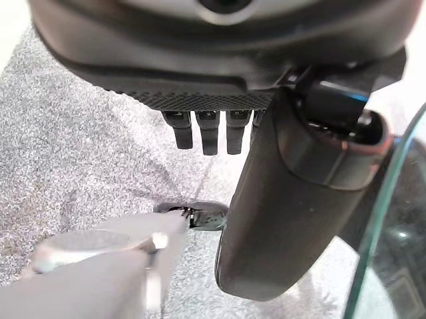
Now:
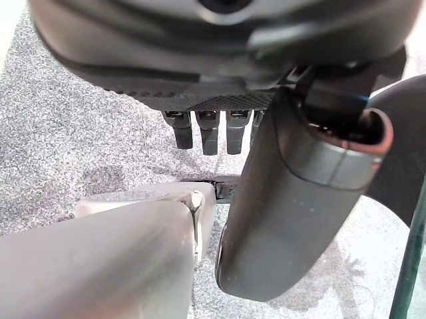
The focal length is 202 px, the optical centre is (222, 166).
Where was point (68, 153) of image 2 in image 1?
[51, 170]
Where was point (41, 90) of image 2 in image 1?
[32, 108]
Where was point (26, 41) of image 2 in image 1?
[24, 61]
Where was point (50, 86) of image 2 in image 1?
[41, 105]
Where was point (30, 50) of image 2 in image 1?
[26, 70]
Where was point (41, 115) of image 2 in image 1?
[29, 132]
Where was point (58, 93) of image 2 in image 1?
[48, 112]
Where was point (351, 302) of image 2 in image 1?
out of view
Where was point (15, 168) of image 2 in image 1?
out of view
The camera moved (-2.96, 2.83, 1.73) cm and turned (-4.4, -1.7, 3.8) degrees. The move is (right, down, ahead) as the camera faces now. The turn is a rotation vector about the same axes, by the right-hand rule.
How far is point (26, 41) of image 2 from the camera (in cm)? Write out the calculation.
In image 1: (24, 61)
Lens distortion: small
Without the rotation = (24, 61) rotated by (4.4, 1.7, -3.8) degrees = (21, 58)
Disparity in y = 58 − 41 = 17 px
Pixels from centre = 58 − 166 = -108 px
Depth = (focal length × move down − pixels from centre × move ahead) ÷ disparity = (202 × 2.83 − (-108) × 1.73) ÷ 17 = (571.66 − (-186.84)) ÷ 17 = 758.5 ÷ 17 = 44.6 cm
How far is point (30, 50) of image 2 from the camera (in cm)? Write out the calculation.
In image 1: (26, 70)
Lens distortion: small
Without the rotation = (26, 70) rotated by (4.4, 1.7, -3.8) degrees = (24, 67)
Disparity in y = 67 − 50 = 17 px
Pixels from centre = 67 − 166 = -99 px
Depth = (focal length × move down − pixels from centre × move ahead) ÷ disparity = (202 × 2.83 − (-99) × 1.73) ÷ 17 = (571.66 − (-171.27)) ÷ 17 = 742.93 ÷ 17 = 43.7 cm
